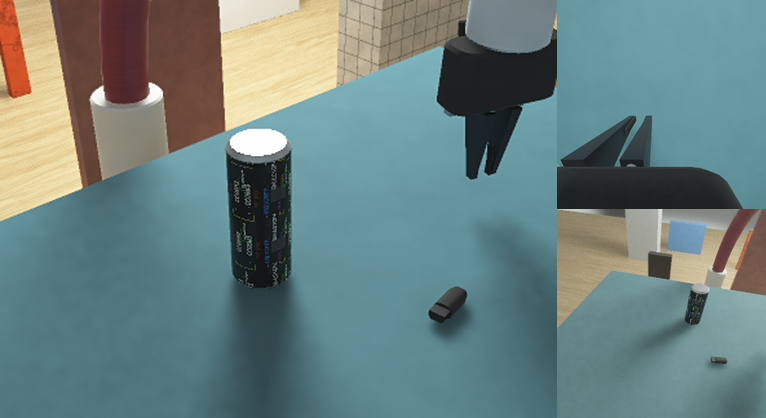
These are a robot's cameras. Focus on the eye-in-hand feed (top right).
extra camera distance point column 611, row 109 compared to point column 665, row 18:
0.038 m
lens-to-point column 722, row 158 distance:
0.176 m
point column 684, row 137–point column 611, row 109 distance:
0.138 m
point column 684, row 137 z-depth:
0.165 m
far object point column 651, row 105 vs point column 654, row 165:
point column 654, row 165
point column 681, row 118 z distance from camera:
0.155 m
